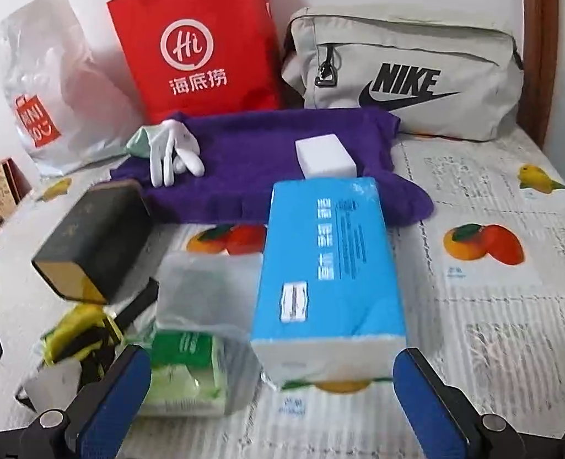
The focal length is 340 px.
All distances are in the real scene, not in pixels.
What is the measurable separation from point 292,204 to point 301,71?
0.988 ft

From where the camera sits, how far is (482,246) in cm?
27.3

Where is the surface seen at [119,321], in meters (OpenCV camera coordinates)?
(-0.145, 0.080, 0.270)

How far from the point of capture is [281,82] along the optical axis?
0.518 metres

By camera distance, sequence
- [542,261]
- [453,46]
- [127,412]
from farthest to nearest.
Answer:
1. [453,46]
2. [542,261]
3. [127,412]

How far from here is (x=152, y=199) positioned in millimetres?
347

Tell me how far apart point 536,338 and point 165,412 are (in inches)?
10.70

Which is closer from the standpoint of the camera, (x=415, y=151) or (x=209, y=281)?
(x=209, y=281)

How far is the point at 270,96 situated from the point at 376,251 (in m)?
0.374

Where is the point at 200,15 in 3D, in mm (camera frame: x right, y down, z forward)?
(-114, -315, 415)

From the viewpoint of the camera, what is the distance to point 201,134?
1.659ft

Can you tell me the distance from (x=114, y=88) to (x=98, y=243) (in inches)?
14.50

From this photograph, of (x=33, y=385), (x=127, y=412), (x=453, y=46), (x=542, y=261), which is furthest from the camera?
(x=453, y=46)

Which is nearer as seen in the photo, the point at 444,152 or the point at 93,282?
the point at 93,282

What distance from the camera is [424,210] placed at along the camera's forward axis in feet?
1.004

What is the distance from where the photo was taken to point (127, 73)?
571mm

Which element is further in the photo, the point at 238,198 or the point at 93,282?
the point at 238,198

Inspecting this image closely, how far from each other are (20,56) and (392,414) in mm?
647

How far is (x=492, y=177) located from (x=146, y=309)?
0.403m

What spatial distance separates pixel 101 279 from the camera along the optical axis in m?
0.274

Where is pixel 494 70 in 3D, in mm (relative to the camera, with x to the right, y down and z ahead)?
(296, -229, 370)

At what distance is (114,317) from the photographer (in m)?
0.273

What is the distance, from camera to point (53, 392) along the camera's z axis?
0.180 meters
